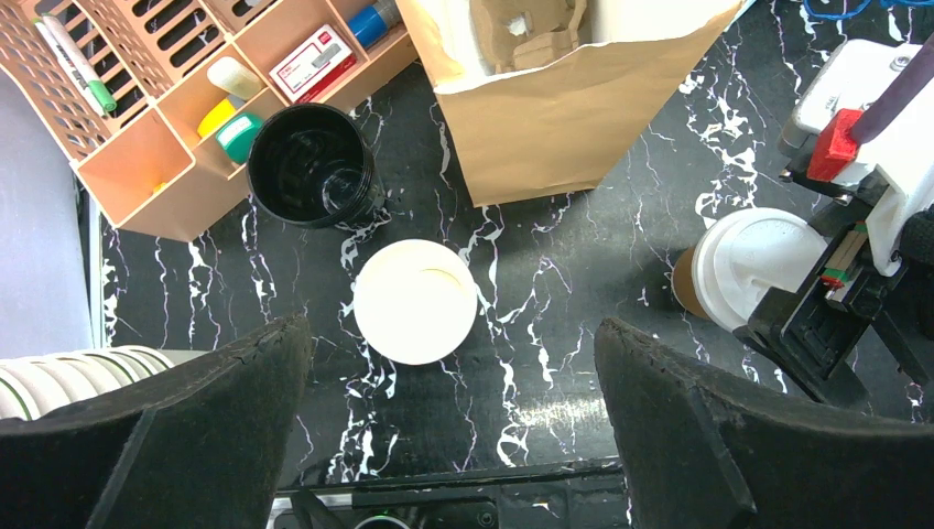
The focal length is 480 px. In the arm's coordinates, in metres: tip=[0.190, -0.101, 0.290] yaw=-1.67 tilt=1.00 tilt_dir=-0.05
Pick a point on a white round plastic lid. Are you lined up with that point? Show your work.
White round plastic lid: at (413, 287)
Going straight down, the gripper lands at: (478, 325)
Offset right in the picture ~ -0.053 m
Offset up in the picture ~ 0.031 m
Picture right, in the arm's axes = (cos(yaw), sin(yaw)) = (cos(-1.67), sin(-1.67)) = (-0.099, -0.995)
Picture up, in the arm's axes = (-sin(yaw), cos(yaw)) = (0.995, -0.099)
Move = offset right * picture right + offset up * picture up = -0.053 * (-0.099, -0.995) + 0.031 * (0.995, -0.099) = (0.036, 0.050) m
Goal = tip + move = (0.190, -0.101) + (0.036, 0.050) = (0.226, -0.051) m
Distance to move = sqrt(0.036**2 + 0.050**2) = 0.062 m
Lined up (within 0.02 m)? 0.062 >= 0.02, so no
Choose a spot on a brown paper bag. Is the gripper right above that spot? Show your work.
Brown paper bag: at (546, 126)
Going straight down, the gripper lands at: (478, 325)
Offset right in the picture ~ 0.043 m
Offset up in the picture ~ 0.108 m
Picture right, in the arm's axes = (cos(yaw), sin(yaw)) = (cos(-1.67), sin(-1.67)) = (-0.099, -0.995)
Picture up, in the arm's axes = (-sin(yaw), cos(yaw)) = (0.995, -0.099)
Move = offset right * picture right + offset up * picture up = 0.043 * (-0.099, -0.995) + 0.108 * (0.995, -0.099) = (0.103, -0.053) m
Goal = tip + move = (0.190, -0.101) + (0.103, -0.053) = (0.293, -0.154) m
Distance to move = sqrt(0.103**2 + (-0.053)**2) = 0.116 m
Lined up (within 0.02 m)? 0.116 >= 0.02, so no
